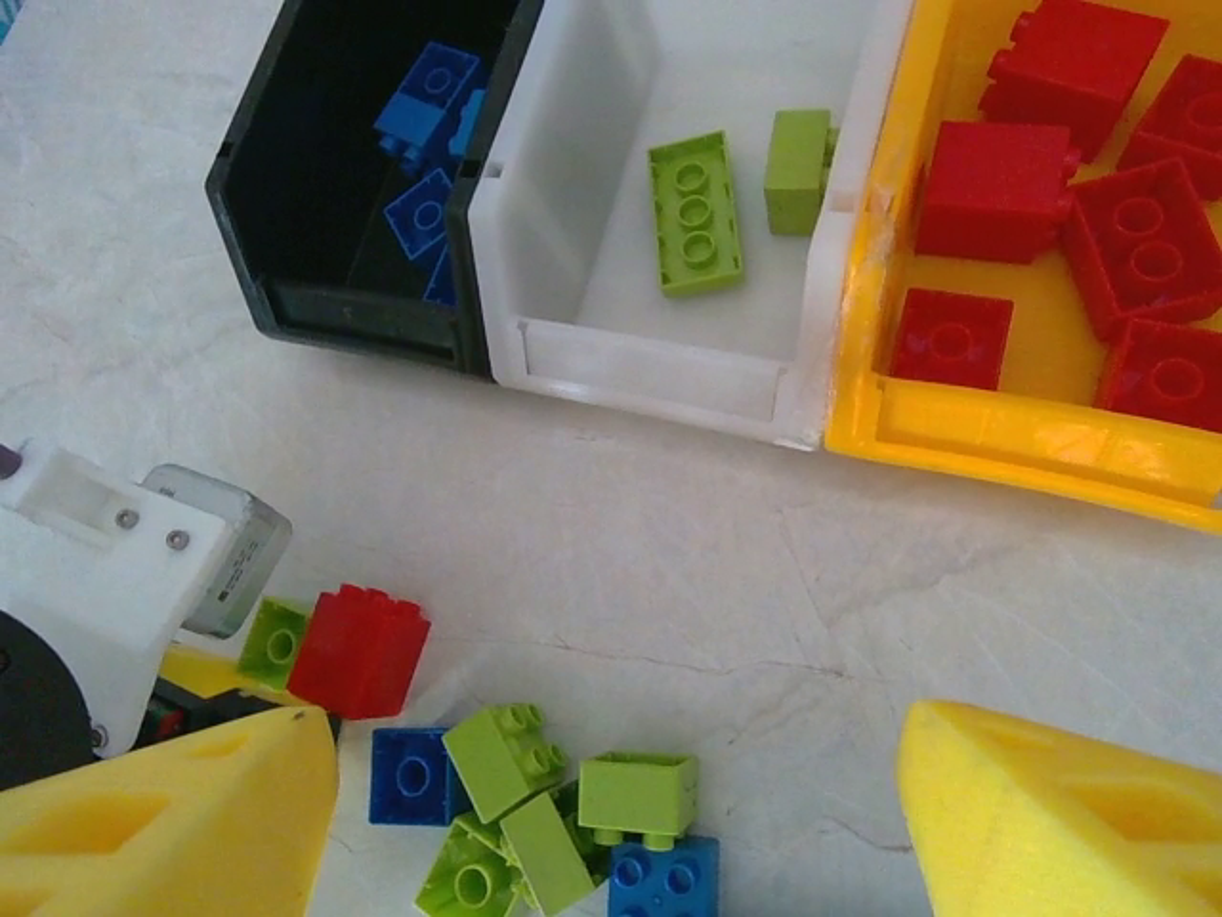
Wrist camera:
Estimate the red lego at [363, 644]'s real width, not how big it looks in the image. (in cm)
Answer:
Roughly 4.1 cm
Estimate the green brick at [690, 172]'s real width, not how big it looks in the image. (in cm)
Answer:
Roughly 3.1 cm
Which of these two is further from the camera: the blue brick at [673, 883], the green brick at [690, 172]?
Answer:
The green brick
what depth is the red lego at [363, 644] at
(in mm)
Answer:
Roughly 267 mm
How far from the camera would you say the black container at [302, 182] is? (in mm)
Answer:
Roughly 322 mm
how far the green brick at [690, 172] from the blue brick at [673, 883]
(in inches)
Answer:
Roughly 10.1 in
